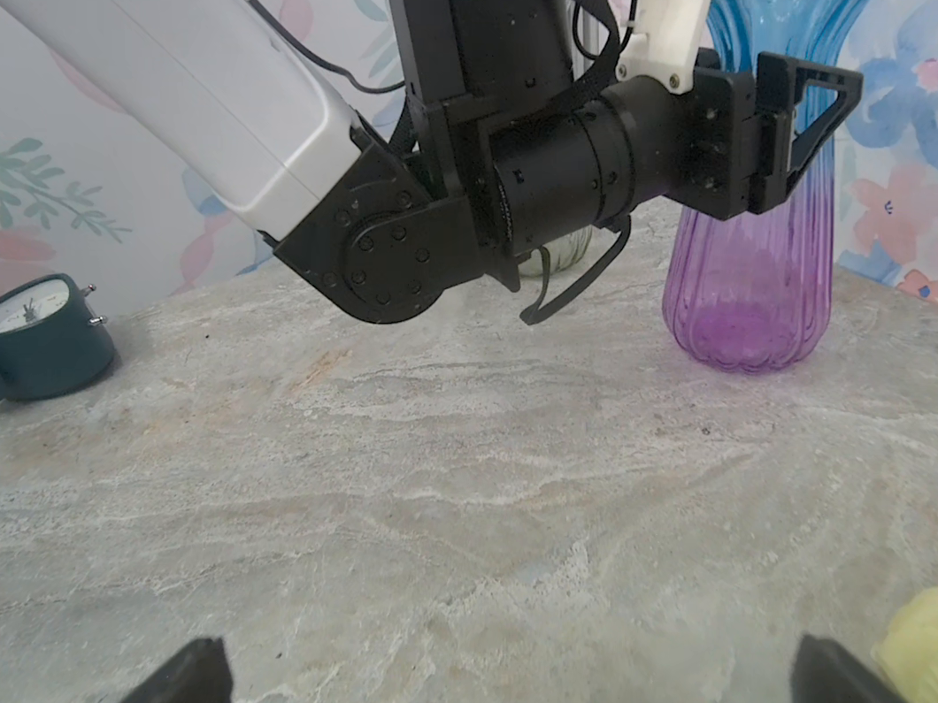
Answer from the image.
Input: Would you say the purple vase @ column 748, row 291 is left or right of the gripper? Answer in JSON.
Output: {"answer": "right"}
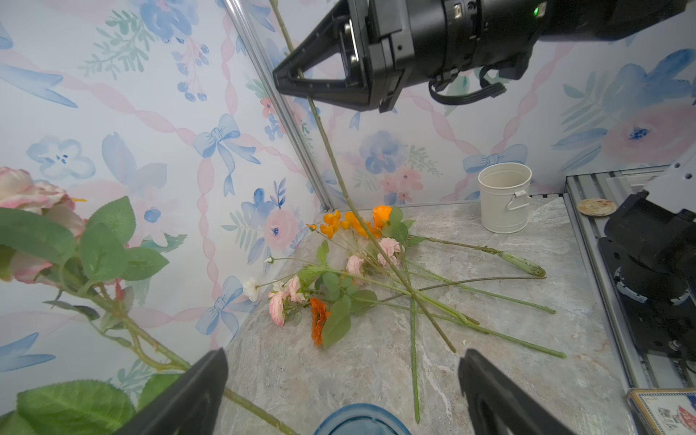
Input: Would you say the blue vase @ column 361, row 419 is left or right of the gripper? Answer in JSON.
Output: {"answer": "right"}
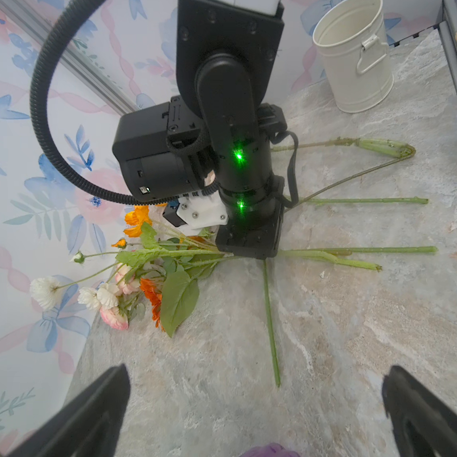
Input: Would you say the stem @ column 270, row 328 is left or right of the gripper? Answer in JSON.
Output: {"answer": "right"}
